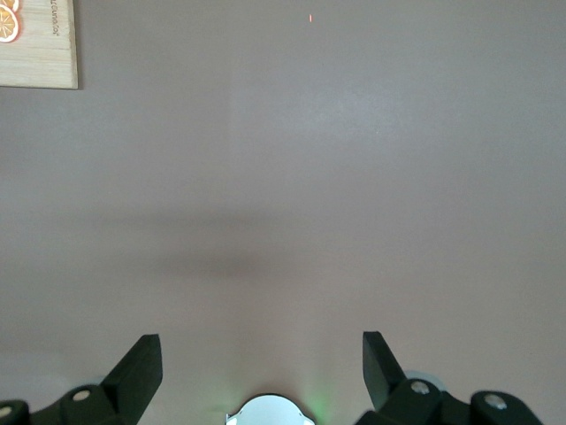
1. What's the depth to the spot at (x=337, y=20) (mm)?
591
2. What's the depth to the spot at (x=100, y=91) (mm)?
618
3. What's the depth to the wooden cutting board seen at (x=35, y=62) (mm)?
609
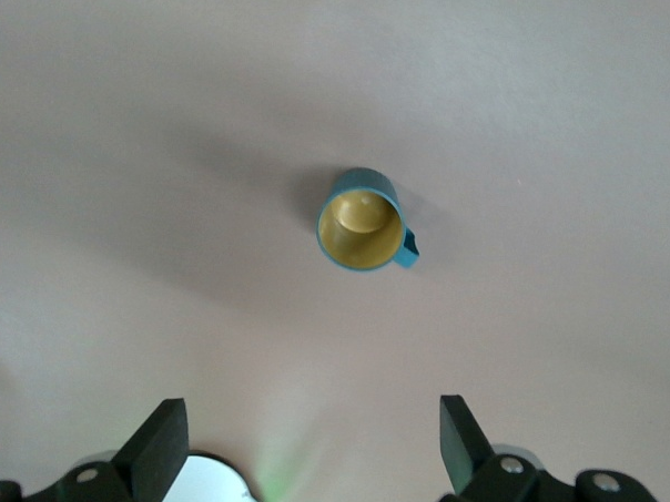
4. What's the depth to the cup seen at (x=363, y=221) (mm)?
475
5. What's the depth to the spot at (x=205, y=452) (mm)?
653
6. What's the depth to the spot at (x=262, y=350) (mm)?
570
